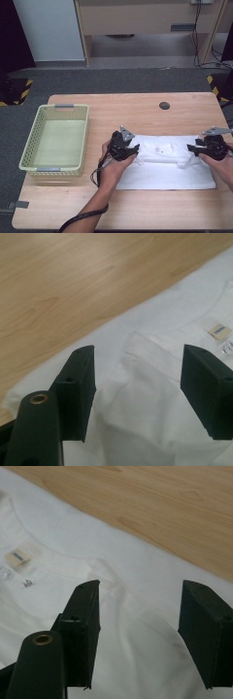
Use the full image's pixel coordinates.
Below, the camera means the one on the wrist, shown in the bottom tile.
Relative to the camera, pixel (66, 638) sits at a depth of 7 cm.
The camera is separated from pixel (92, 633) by 8 cm.
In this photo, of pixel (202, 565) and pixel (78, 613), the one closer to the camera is pixel (78, 613).
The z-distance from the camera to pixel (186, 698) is 13 cm.
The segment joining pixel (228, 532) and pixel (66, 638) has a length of 16 cm.
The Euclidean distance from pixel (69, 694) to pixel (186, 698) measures 6 cm.
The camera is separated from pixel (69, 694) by 13 cm.
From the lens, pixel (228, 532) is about 19 cm away.
